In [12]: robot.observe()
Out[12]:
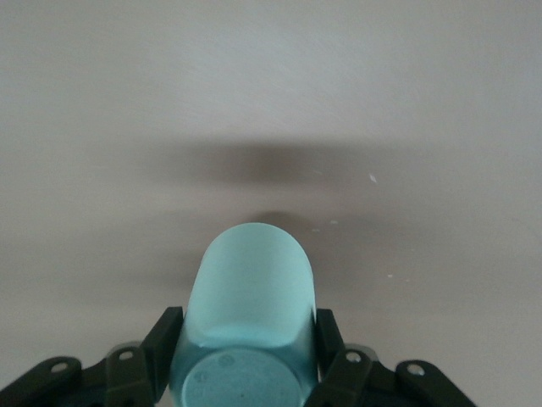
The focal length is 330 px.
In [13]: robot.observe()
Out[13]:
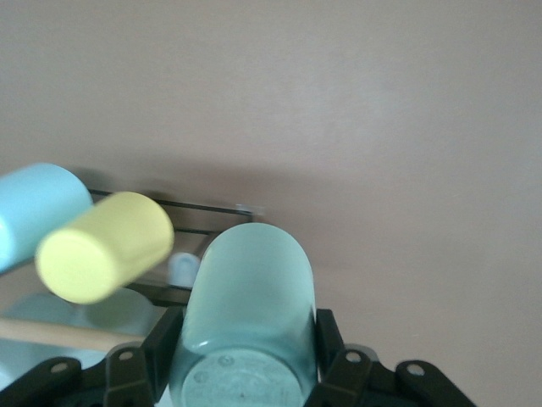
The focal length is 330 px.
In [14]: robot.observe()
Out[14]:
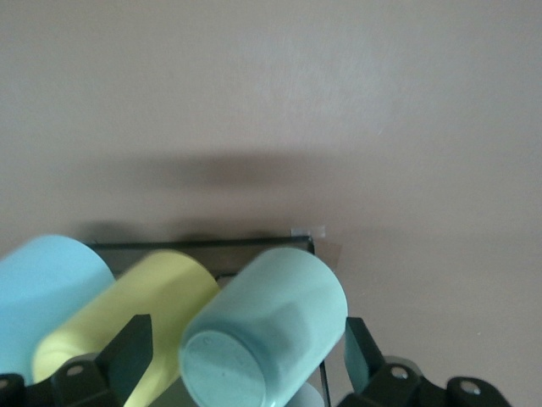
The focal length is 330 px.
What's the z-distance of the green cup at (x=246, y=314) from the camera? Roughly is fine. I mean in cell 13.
12 centimetres

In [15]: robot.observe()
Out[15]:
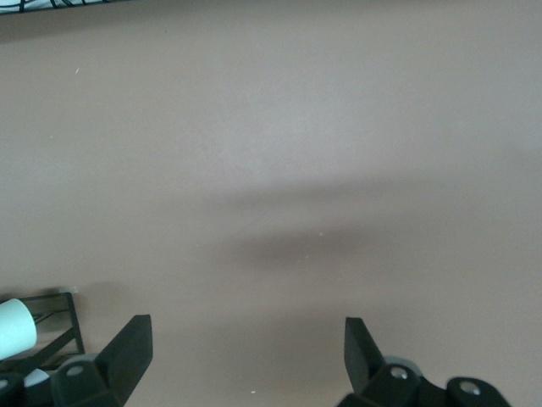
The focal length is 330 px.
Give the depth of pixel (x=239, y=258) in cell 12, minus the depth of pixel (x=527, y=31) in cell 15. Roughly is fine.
-30 centimetres

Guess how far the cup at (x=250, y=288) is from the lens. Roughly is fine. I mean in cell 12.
14 centimetres

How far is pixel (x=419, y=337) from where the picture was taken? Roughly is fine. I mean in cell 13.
42 centimetres

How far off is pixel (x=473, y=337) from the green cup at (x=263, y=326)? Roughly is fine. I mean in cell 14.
27 centimetres

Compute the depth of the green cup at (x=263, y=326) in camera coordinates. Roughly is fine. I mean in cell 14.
15 centimetres

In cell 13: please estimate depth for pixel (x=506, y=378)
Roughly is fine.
43 centimetres

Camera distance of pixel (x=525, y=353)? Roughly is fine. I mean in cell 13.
42 centimetres

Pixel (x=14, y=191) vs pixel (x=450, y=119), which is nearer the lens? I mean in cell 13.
pixel (x=14, y=191)

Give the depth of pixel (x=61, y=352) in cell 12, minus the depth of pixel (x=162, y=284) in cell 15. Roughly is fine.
-26 centimetres

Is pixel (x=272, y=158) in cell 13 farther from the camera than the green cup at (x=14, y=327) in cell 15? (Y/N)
N

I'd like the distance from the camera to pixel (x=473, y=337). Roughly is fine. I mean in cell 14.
32 centimetres

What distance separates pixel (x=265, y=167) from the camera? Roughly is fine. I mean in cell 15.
51 centimetres

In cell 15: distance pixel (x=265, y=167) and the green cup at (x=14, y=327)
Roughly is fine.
41 centimetres

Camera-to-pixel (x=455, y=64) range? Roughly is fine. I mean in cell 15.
48 centimetres

